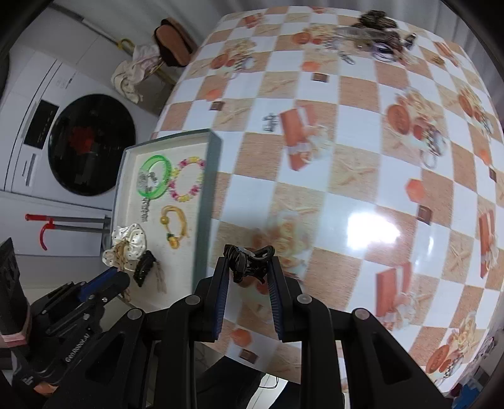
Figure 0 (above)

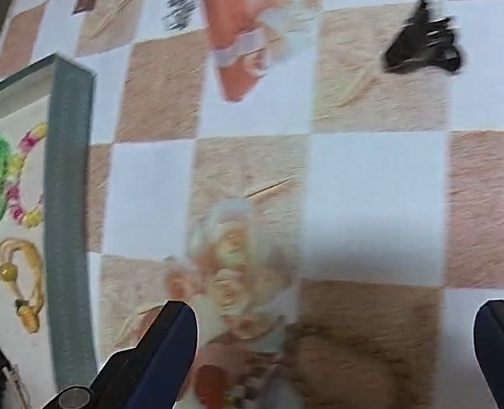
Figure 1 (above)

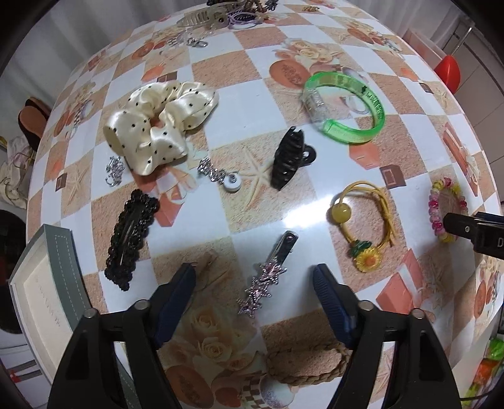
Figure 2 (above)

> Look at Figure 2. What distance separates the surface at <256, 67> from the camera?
15.8 centimeters
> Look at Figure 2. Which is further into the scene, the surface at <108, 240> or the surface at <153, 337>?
the surface at <108, 240>
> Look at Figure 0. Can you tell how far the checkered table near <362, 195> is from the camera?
20.1 centimeters
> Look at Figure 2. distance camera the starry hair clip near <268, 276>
12.1 centimeters
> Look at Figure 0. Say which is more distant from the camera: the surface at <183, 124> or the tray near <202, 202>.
the surface at <183, 124>
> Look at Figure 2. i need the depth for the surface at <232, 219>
13.1 centimeters
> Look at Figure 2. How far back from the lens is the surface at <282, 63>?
15.9 centimeters
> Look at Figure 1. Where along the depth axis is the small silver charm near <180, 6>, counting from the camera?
26.0 centimeters
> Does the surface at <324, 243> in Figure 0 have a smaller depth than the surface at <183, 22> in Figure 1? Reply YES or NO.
YES
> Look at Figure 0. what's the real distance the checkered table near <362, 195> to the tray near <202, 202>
20.0 centimeters
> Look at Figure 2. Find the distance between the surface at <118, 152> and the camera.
10.7 centimeters
